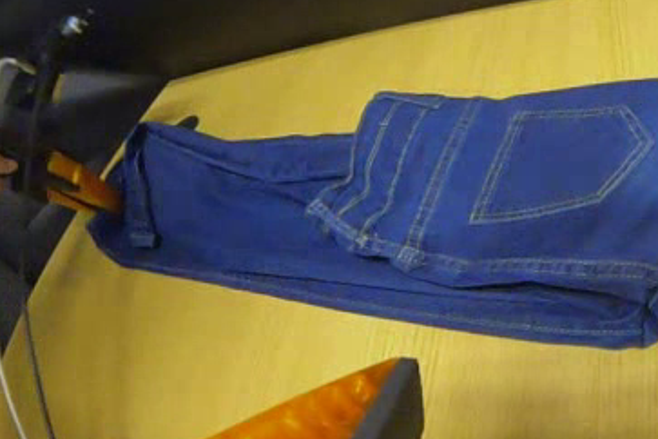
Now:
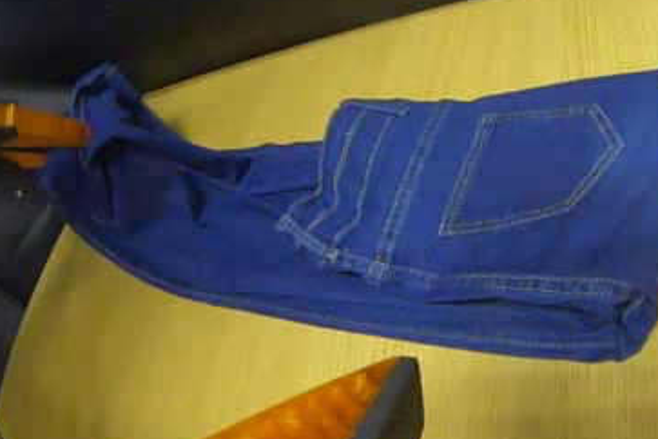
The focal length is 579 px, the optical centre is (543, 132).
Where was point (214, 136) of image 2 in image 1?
[246, 125]
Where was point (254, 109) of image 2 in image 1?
[288, 100]
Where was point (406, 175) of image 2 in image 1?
[439, 165]
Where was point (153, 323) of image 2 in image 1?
[170, 313]
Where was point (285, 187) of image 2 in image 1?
[313, 176]
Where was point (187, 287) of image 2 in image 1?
[210, 270]
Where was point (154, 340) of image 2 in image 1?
[170, 330]
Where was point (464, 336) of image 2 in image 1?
[491, 322]
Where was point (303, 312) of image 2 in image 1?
[329, 297]
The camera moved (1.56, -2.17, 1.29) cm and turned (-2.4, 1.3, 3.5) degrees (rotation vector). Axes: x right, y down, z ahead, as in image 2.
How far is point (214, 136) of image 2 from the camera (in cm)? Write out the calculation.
Same point in image 1: (246, 125)
Lens distortion: too large to triangulate
Depth ≈ 59.9 cm
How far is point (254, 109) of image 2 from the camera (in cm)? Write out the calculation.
Same point in image 1: (288, 100)
Lens distortion: too large to triangulate
Depth ≈ 60.9 cm
